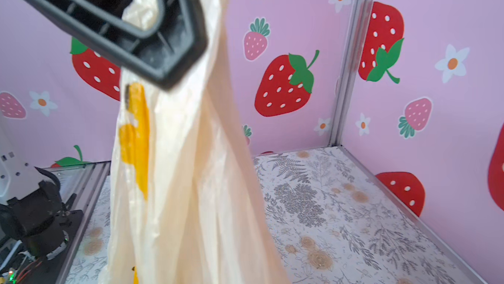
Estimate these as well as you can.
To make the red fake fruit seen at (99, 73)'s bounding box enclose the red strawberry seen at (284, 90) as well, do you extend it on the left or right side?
right
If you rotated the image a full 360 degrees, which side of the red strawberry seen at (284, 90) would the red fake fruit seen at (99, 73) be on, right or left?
left
